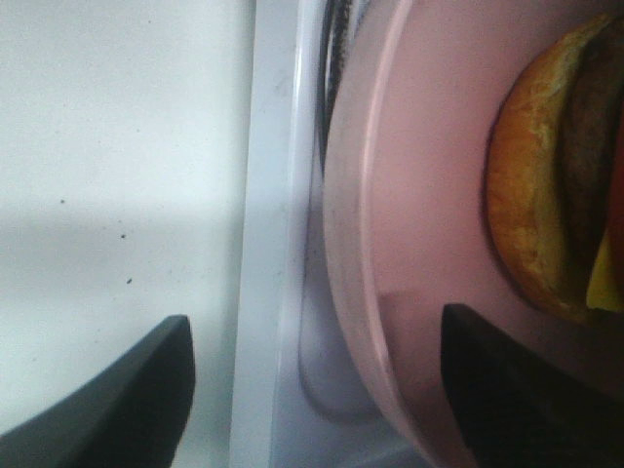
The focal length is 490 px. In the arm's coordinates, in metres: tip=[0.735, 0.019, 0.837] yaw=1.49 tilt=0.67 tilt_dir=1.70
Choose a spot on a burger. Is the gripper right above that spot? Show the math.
Burger: pixel (531, 175)
Going straight down, the gripper lands at: (198, 273)
Offset right in the image: about 0.090 m
Offset up in the image: about 0.034 m
Image right, in the arm's axes = (cos(yaw), sin(yaw)) = (cos(1.49), sin(1.49)) = (0.081, 0.997)
Image up, in the arm's axes = (-sin(yaw), cos(yaw)) = (-0.997, 0.081)
Move = offset right * image right + offset up * image up = 0.090 * (0.081, 0.997) + 0.034 * (-0.997, 0.081) = (-0.027, 0.092) m
Target = tip + move = (0.735, 0.019) + (-0.027, 0.092) = (0.708, 0.111) m
Distance to move = sqrt((-0.027)^2 + 0.092^2) = 0.096 m
Lined up (within 0.02 m)? 0.096 >= 0.02, so no
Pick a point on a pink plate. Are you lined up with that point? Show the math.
Pink plate: pixel (429, 146)
Going straight down, the gripper lands at: (198, 273)
Offset right in the image: about 0.062 m
Offset up in the image: about 0.043 m
Image right, in the arm's axes = (cos(yaw), sin(yaw)) = (cos(1.49), sin(1.49)) = (0.081, 0.997)
Image up, in the arm's axes = (-sin(yaw), cos(yaw)) = (-0.997, 0.081)
Move = offset right * image right + offset up * image up = 0.062 * (0.081, 0.997) + 0.043 * (-0.997, 0.081) = (-0.038, 0.065) m
Target = tip + move = (0.735, 0.019) + (-0.038, 0.065) = (0.697, 0.084) m
Distance to move = sqrt((-0.038)^2 + 0.065^2) = 0.075 m
Lined up (within 0.02 m)? 0.075 >= 0.02, so no
